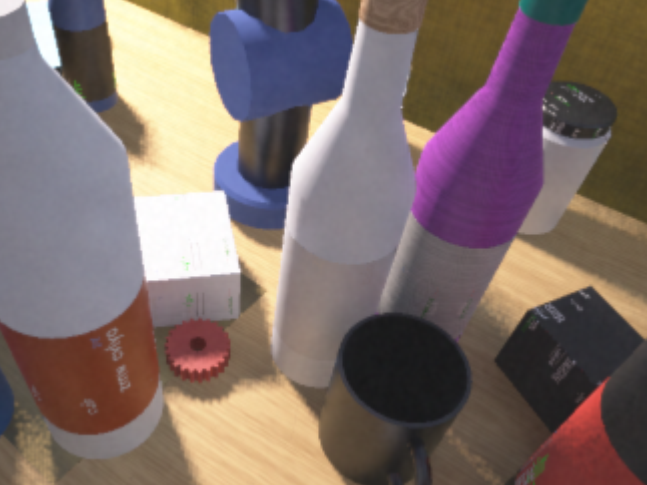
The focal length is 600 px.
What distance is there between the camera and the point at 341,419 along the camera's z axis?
1.288 feet

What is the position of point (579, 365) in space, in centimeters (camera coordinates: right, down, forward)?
(17.9, 8.9, 44.0)

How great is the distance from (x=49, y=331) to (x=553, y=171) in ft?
1.499

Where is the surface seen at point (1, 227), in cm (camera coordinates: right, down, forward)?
(-13.7, -0.6, 24.4)

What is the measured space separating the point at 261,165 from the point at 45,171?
0.329 meters

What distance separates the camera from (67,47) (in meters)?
0.631

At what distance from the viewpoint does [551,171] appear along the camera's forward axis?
1.884 ft

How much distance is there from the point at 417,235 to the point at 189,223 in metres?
0.197

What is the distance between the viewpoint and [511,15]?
2.332 feet

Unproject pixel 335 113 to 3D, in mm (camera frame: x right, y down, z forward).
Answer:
(5, -69, 337)

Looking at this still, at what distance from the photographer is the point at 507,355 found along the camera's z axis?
504 millimetres

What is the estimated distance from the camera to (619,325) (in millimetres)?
472

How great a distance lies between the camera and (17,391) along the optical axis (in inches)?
17.20

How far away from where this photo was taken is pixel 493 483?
1.458 feet

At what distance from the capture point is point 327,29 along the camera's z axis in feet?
1.629
